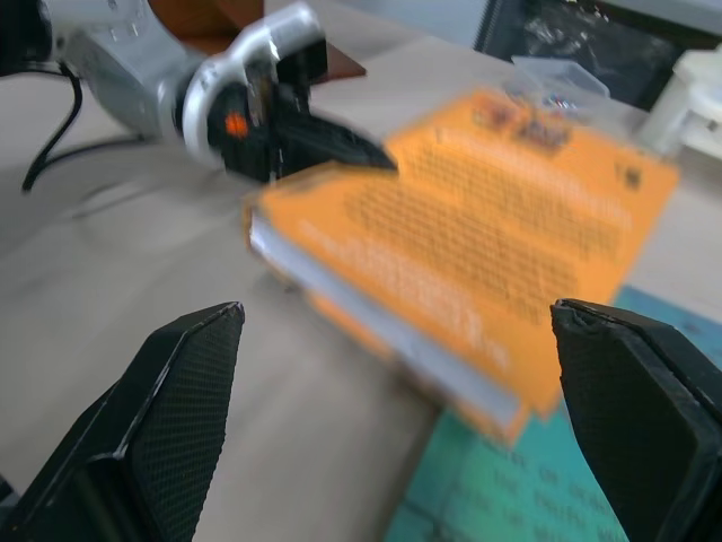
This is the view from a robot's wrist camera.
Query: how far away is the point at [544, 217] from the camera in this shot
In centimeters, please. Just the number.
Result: 24.1
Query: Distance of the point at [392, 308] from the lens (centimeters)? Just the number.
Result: 19.7
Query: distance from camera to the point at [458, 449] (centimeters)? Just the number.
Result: 21.7
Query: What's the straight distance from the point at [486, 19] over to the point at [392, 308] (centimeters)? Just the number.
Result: 89.2
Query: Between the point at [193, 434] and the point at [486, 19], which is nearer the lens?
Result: point at [193, 434]
